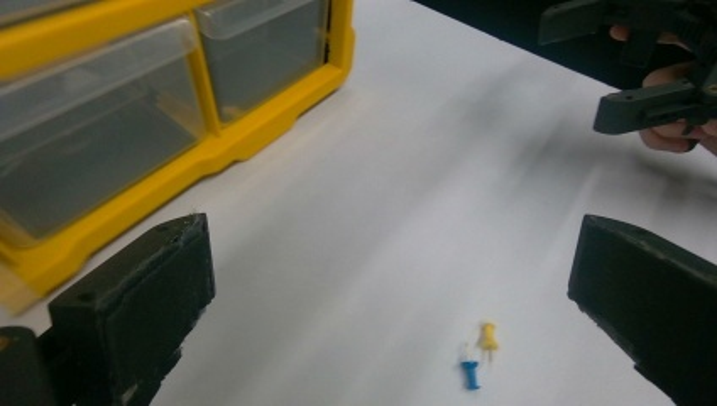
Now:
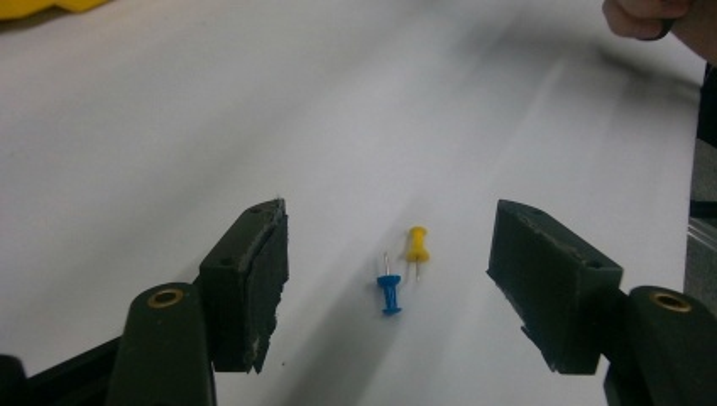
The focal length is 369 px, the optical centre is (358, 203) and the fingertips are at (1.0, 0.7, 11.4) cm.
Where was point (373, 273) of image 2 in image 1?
[457, 357]
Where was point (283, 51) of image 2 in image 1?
[380, 178]
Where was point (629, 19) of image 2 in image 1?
[661, 139]
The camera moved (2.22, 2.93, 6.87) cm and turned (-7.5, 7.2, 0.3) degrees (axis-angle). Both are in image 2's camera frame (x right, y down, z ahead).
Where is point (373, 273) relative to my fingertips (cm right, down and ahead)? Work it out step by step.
Match in image 1: (457, 357)
Lens distortion: small
With the camera's turn undone = (457, 357) rotated by (7.5, -7.2, -0.3) degrees = (406, 300)
Shift in x = 406 - 373 = 33 px
Pixels from centre = 406 - 358 = 48 px
Depth = (focal length * move right - pixels from centre * move ahead) / shift = (369 * 2.22 - 48 * 6.87) / 33 = (819.18 - 329.76) / 33 = 489.42 / 33 = 14.8 cm
Right of the camera = (x - centre x) * depth / focal length = (373 - 358) * 14.8 / 369 = 0.6 cm
Down from the camera = (y - centre y) * depth / focal length = (273 - 203) * 14.8 / 369 = 2.8 cm
Offset = (right, down, depth) - fingertips = (0.6, 2.8, 14.8) - (1.0, 0.7, 11.4) = (-0.4, 2.1, 3.4) cm
Between the fingers? no
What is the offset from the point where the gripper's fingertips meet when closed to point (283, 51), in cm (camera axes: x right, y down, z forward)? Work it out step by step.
Match in image 1: (380, 178)
Lens distortion: small
With the camera's turn undone = (380, 178) rotated by (7.5, -7.2, -0.3) degrees = (333, 129)
Shift in y = 129 - 51 = 78 px
Pixels from centre = 129 - 203 = -74 px
Depth = (focal length * move down - pixels from centre * move ahead) / shift = (369 * 2.93 - (-74) * 6.87) / 78 = (1081.17 - (-508.38)) / 78 = 1589.55 / 78 = 20.4 cm
Right of the camera = (x - centre x) * depth / focal length = (283 - 358) * 20.4 / 369 = -4.1 cm
Down from the camera = (y - centre y) * depth / focal length = (51 - 203) * 20.4 / 369 = -8.4 cm
Offset = (right, down, depth) - fingertips = (-4.1, -8.4, 20.4) - (1.0, 0.7, 11.4) = (-5.1, -9.1, 9.0) cm
Between the fingers? no
